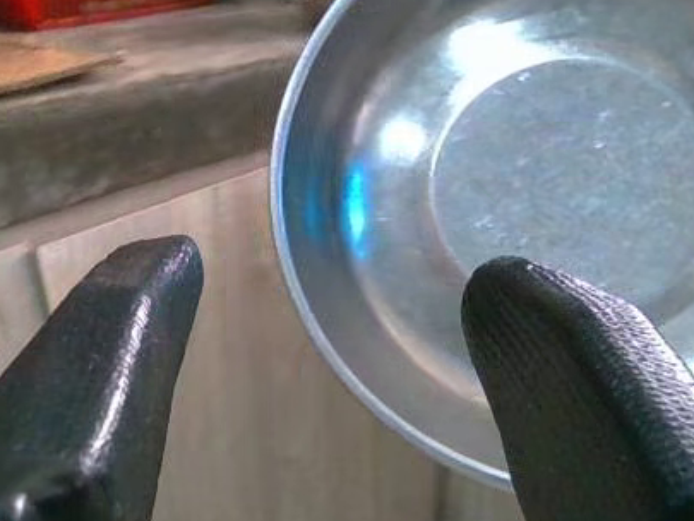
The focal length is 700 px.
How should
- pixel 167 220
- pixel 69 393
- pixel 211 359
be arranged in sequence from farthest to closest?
pixel 211 359 > pixel 167 220 > pixel 69 393

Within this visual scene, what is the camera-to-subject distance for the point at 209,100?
1.728ft

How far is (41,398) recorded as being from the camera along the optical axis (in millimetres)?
62

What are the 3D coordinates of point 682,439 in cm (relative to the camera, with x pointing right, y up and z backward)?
(2.9, -1.5, -6.5)

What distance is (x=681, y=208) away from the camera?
7.64 inches

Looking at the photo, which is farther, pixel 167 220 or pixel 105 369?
pixel 167 220

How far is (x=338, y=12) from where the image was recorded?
0.180m

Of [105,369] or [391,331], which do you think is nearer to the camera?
[105,369]

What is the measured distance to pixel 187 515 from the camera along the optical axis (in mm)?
681

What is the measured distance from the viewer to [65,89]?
47.1 cm

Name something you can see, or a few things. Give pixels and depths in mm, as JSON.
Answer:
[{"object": "steel plate", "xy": [573, 153], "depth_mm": 197}]

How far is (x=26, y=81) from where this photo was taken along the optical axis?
0.453m

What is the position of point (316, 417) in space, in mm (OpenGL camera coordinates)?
(-35, -168, -770)

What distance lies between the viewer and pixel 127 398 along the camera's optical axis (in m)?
0.064

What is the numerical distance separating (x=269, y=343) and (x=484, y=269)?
23.00 inches

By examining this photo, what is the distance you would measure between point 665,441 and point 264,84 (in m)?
0.529

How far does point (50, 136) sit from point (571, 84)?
1.188ft

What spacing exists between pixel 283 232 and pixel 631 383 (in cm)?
12.7
